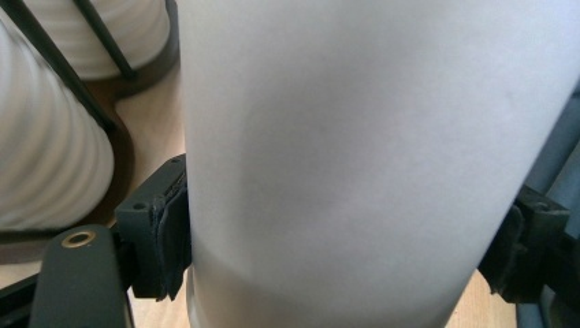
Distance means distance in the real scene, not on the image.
Question: The spot at pixel (x=531, y=272) and the spot at pixel (x=541, y=224): distance?
Answer: 0.5 in

Question: delta depth the spot at pixel (x=101, y=133) vs the spot at pixel (x=531, y=272)?
a: 4.0 in
b: 2.2 in
c: 1.2 in
Answer: a

Question: Please report the distance between the lens and the spot at pixel (x=56, y=60).
a: 8.0 in
b: 2.8 in
c: 4.8 in
Answer: c

Question: Of the spot at pixel (x=168, y=44) and the spot at pixel (x=541, y=224), which lies nearer to the camera?
a: the spot at pixel (x=168, y=44)
b: the spot at pixel (x=541, y=224)
Answer: b

Question: Looking at this photo, is the spot at pixel (x=28, y=89) farther from the camera than the spot at pixel (x=70, y=196)?
a: Yes
b: No
Answer: b

Question: Between the spot at pixel (x=28, y=89) and the spot at pixel (x=56, y=60), what's the distance?
a: 0.6 in
b: 1.0 in
Answer: b

